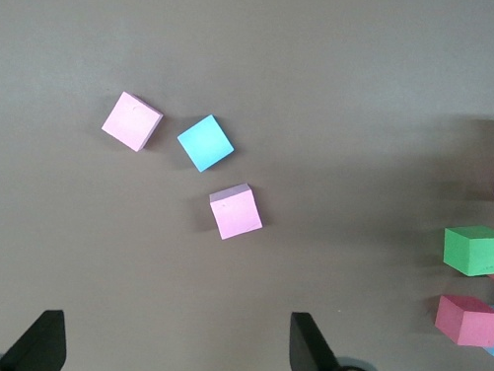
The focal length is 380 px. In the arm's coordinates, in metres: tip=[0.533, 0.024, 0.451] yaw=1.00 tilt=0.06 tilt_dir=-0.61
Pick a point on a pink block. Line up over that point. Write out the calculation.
Pink block: at (234, 207)
Spot straight below the gripper: (195, 186)
Offset right in the image ≈ 0.056 m
Offset up in the image ≈ -0.023 m
Image right, in the arm's axes = (cos(yaw), sin(yaw)) = (cos(1.00), sin(1.00)) = (0.540, 0.841)
Image up, in the arm's axes = (-sin(yaw), cos(yaw)) = (-0.841, 0.540)
Move = offset right × image right + offset up × image up = 0.056 × (0.540, 0.841) + (-0.023) × (-0.841, 0.540) = (0.050, 0.035) m
New position = tip + move = (0.533, 0.024) + (0.050, 0.035) = (0.583, 0.059) m
Length of the move = √(0.050² + 0.035²) = 0.061 m
Lined up before the move (within 0.02 m)? 0.061 ≥ 0.02, so no
